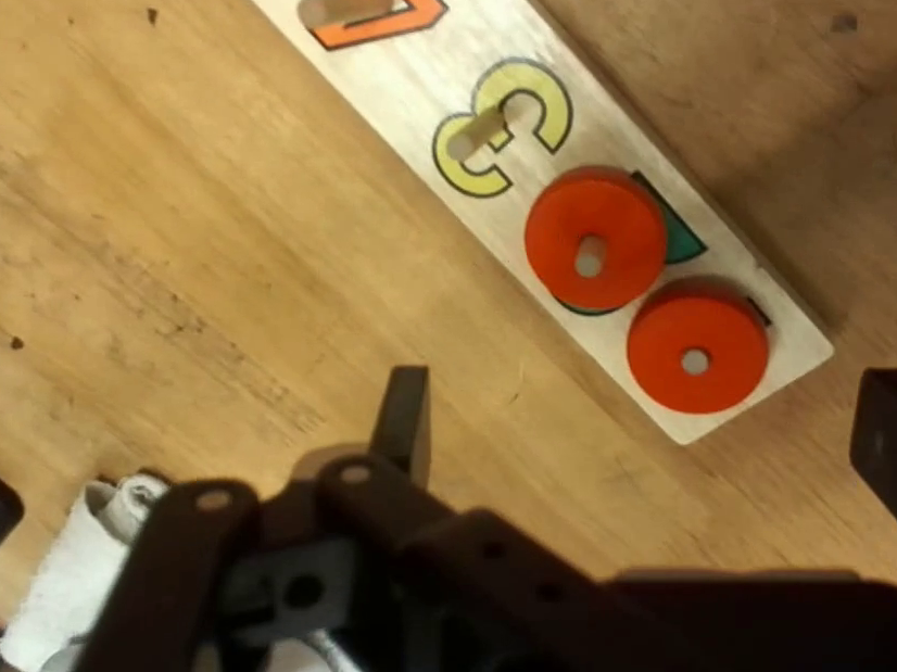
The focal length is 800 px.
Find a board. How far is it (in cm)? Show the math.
Position in the image: (460, 54)
Edge pixels: (427, 183), (570, 47)
Size in pixels = √((570 − 427)² + (183 − 47)²) = 197 px
Actual size ≈ 5.6 cm
Depth = focal length × actual size ÷ size in pixels = 800 × 5.6 ÷ 197 = 22.7 cm
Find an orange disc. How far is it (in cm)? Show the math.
Position in the image: (595, 223)
Edge pixels: (556, 179), (635, 297)
Size in pixels = √((635 − 556)² + (297 − 179)²) = 142 px
Actual size ≈ 3.7 cm
Depth = focal length × actual size ÷ size in pixels = 800 × 3.7 ÷ 142 = 20.8 cm
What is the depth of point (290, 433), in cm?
28.4
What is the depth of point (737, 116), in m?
0.205
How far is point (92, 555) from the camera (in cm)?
30.7
